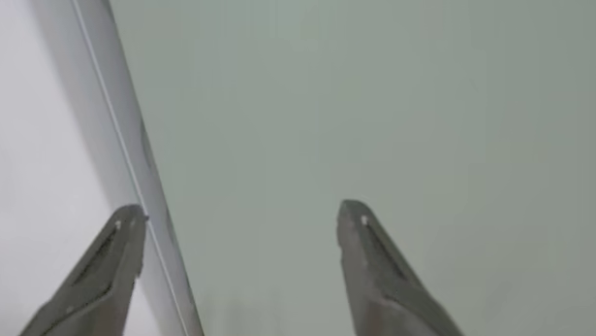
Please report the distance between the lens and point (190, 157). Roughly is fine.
Roughly 30 cm.
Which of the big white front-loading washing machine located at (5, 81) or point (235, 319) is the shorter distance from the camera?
The big white front-loading washing machine located at (5, 81).
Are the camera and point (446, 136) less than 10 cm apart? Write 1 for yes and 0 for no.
0
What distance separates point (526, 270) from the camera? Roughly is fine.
Roughly 39 cm.
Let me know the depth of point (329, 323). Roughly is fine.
Roughly 42 cm.
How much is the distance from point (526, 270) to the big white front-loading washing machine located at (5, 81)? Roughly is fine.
Roughly 39 cm.
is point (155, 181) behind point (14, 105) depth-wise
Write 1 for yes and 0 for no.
1
